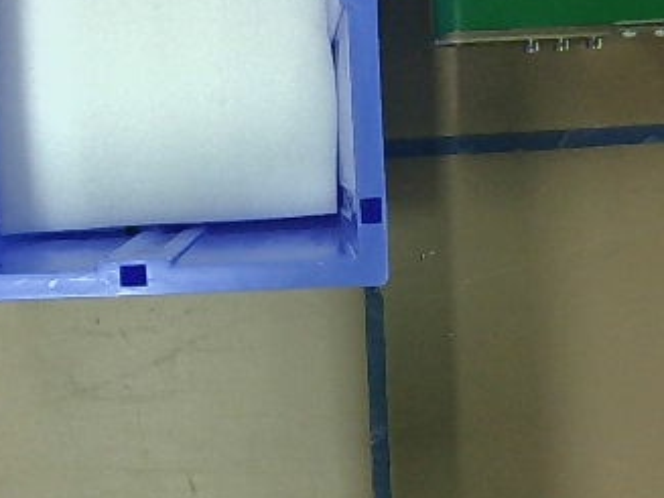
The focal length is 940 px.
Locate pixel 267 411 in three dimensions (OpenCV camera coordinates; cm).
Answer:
(-3.6, 9.0, 52.1)

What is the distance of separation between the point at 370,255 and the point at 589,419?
21.6cm

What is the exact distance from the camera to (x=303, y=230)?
0.462 m

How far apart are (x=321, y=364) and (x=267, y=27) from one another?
0.184m

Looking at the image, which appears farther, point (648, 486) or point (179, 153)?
point (648, 486)

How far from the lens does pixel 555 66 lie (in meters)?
0.502

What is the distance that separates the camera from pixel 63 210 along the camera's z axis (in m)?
0.470

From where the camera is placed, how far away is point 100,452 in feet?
1.713

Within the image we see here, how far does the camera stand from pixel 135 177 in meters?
0.470

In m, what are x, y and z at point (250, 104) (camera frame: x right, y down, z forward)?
(-0.041, -0.073, 0.470)

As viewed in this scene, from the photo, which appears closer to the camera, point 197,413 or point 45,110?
point 45,110

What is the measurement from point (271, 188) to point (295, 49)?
7.0cm

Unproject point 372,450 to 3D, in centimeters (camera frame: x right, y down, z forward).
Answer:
(2.2, 11.1, 52.5)

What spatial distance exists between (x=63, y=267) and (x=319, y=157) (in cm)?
14.5

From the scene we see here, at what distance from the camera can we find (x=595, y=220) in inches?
20.16

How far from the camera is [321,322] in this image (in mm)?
516

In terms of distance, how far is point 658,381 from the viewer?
1.717 feet

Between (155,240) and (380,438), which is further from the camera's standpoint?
(380,438)

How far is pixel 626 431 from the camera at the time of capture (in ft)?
1.727

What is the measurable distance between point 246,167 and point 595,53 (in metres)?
0.195

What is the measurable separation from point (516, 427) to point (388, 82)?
7.94 inches
